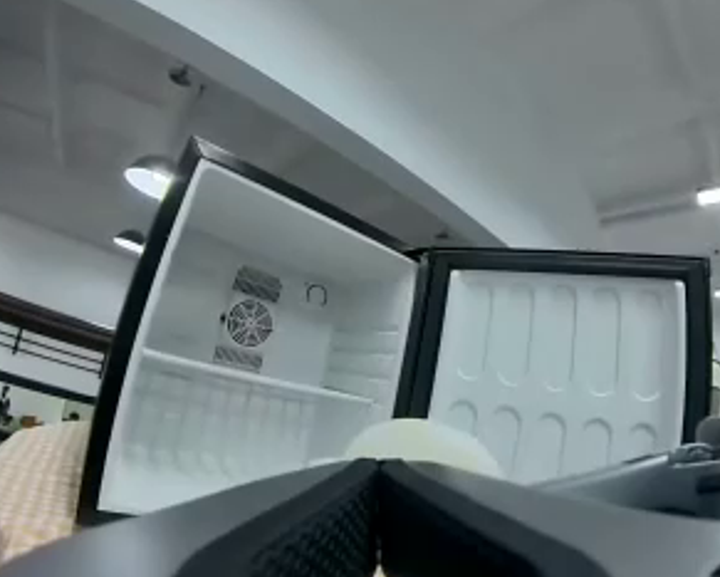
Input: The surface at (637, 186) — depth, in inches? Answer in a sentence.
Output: The surface at (637, 186) appears at a camera distance of 137.0 in.
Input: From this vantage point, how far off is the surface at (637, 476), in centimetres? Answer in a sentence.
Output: The surface at (637, 476) sits 12.8 cm from the camera.
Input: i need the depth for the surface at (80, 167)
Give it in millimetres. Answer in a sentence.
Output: Looking through the camera, the surface at (80, 167) is about 3614 mm away.
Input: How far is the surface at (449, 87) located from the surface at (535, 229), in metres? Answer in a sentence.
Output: In the real scene, the surface at (449, 87) and the surface at (535, 229) are separated by 1.364 m, point to point.
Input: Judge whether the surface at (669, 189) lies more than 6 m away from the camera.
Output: no
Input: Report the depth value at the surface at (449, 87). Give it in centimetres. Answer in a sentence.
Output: The surface at (449, 87) appears at a camera distance of 232.9 cm.
